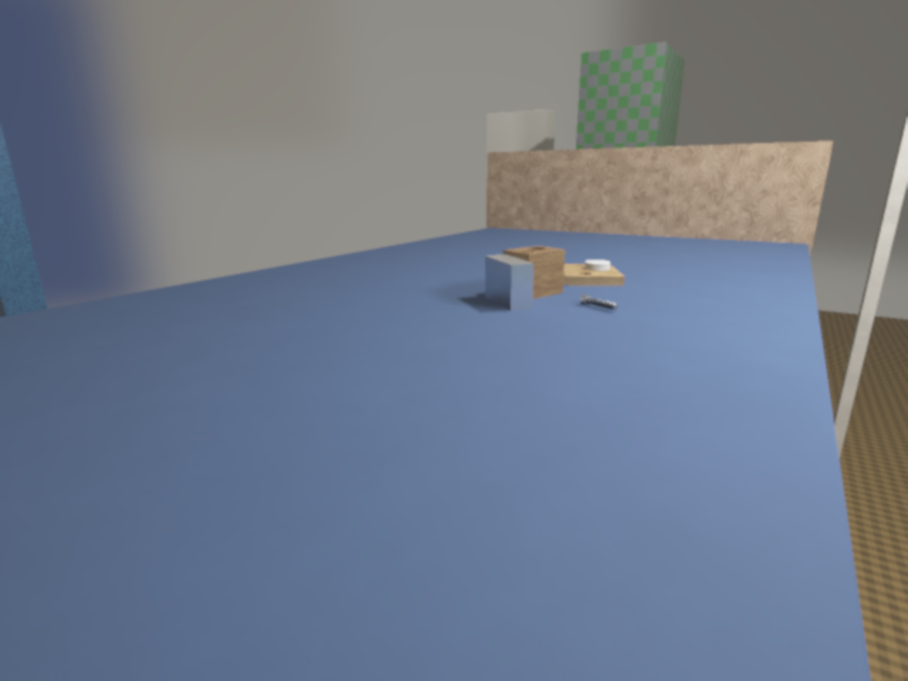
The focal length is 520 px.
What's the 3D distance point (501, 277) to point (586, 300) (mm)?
130 mm
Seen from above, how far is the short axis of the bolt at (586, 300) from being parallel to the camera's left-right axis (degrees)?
33 deg
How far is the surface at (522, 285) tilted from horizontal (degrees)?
90 deg
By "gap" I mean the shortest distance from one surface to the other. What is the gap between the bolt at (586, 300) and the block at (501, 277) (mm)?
76 mm
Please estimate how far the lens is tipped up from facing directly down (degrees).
72 deg
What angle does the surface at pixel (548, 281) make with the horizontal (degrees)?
90 deg
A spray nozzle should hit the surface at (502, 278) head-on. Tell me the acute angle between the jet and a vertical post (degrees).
90 deg
